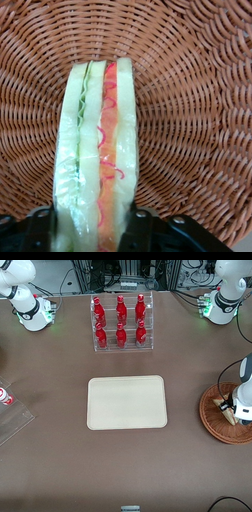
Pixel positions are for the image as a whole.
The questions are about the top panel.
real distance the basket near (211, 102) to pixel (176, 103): 30mm
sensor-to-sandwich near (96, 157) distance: 126mm
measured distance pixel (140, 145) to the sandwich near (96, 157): 78mm
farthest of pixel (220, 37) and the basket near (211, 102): the basket near (211, 102)
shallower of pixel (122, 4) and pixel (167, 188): pixel (122, 4)
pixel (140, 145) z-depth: 198mm
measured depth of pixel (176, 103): 189mm
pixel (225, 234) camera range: 171mm
